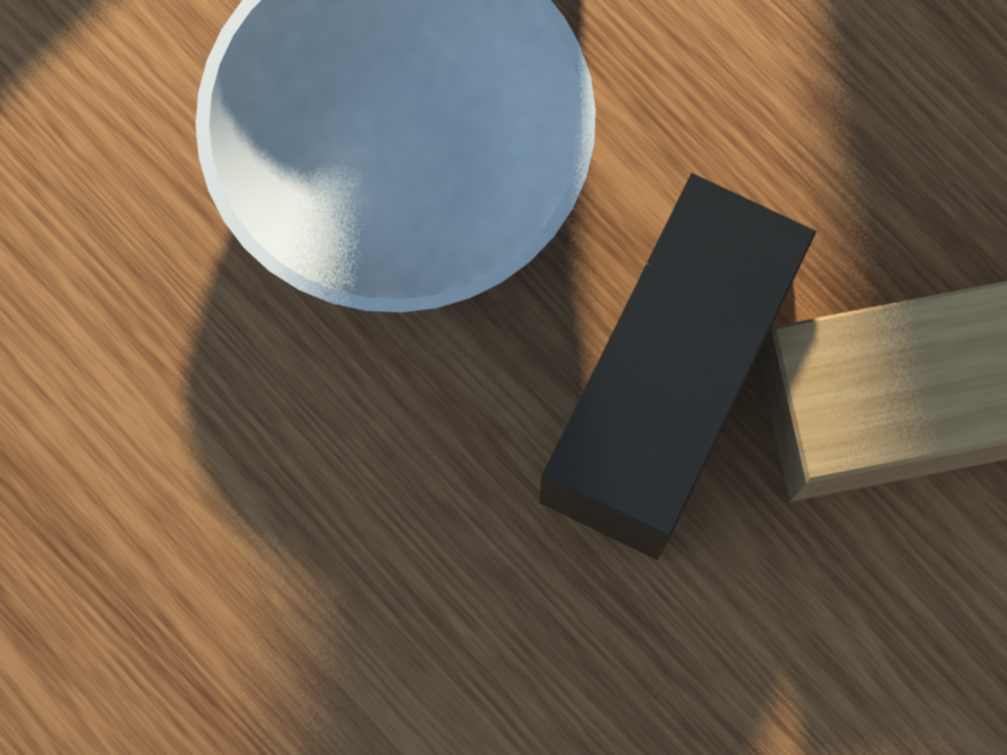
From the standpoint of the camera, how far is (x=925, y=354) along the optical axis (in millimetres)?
467

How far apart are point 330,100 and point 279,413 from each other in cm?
7.6

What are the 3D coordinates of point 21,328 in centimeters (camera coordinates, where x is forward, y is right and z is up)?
(50.0, -11.3, 1.2)

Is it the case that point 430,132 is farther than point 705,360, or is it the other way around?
point 430,132

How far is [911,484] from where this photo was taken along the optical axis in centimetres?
49.1

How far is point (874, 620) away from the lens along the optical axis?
485mm

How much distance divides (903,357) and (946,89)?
0.263 ft

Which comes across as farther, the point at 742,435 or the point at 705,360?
the point at 742,435

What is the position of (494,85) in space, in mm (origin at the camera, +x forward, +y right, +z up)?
(504, -2, 69)

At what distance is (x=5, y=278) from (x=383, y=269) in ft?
0.295

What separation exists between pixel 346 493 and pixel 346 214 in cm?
6.6

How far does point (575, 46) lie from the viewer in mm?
482

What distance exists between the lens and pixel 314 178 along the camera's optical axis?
503 millimetres

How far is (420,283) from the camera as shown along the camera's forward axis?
48.7 centimetres

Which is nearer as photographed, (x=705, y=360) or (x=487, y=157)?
(x=705, y=360)

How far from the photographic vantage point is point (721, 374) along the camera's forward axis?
45.5cm

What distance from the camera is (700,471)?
1.480 ft

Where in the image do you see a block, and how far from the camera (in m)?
(674, 366), 0.455 m
